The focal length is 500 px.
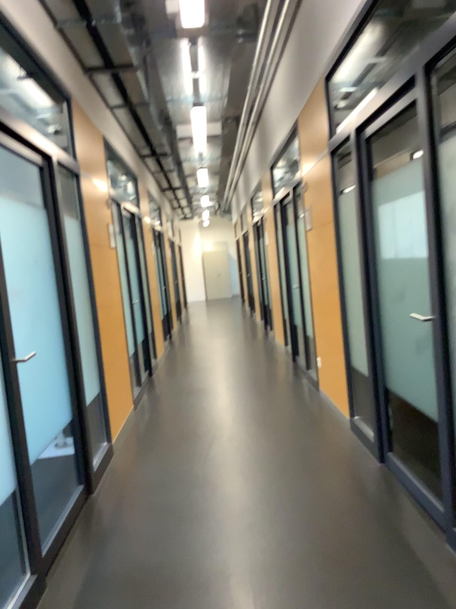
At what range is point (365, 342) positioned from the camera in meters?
3.24

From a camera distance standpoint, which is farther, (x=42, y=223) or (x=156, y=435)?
(x=156, y=435)

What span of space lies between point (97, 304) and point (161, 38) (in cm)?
230

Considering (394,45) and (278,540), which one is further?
(394,45)

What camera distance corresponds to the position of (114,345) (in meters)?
4.09

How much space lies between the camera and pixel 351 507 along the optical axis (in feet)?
8.69

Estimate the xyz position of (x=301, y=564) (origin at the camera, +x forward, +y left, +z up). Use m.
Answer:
(2.21, -0.32, -1.14)

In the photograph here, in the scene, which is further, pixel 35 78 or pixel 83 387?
pixel 83 387

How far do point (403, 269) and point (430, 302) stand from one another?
1.57ft

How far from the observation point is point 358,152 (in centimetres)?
298

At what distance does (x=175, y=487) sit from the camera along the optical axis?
306 centimetres

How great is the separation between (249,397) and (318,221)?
1825 millimetres

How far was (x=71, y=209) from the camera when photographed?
10.8 ft

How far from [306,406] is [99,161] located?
279 cm

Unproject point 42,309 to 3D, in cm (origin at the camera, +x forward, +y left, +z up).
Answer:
(294, 109, -4)

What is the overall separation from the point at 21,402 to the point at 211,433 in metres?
1.64

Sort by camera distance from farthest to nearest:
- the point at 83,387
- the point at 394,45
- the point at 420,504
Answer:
the point at 394,45, the point at 83,387, the point at 420,504

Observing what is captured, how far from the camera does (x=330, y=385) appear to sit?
14.3ft

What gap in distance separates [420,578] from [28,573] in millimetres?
1615

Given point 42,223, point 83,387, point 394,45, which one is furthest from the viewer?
point 394,45

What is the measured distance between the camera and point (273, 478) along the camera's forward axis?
121 inches

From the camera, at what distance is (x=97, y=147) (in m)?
4.34

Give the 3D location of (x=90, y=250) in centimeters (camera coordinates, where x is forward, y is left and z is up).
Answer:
(378, 104, 40)
